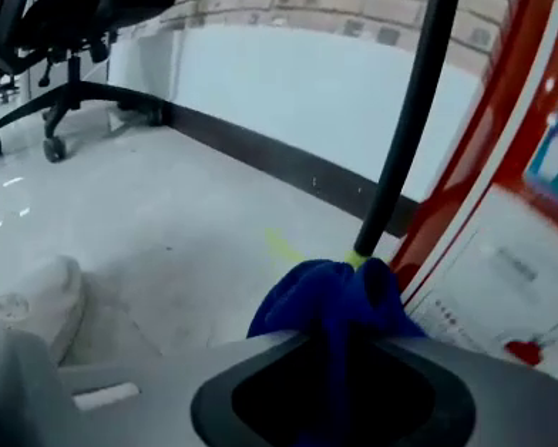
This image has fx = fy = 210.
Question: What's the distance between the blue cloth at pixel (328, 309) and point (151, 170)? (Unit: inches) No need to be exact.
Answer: 21 inches.

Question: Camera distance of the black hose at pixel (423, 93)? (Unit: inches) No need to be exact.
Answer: 3 inches.

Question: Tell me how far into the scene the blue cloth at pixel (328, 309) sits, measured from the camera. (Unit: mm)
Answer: 103 millimeters.

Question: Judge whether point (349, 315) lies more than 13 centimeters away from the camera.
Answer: No.

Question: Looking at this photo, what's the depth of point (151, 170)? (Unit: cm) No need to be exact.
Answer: 49 centimeters.

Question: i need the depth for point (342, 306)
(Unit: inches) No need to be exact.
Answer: 4 inches.

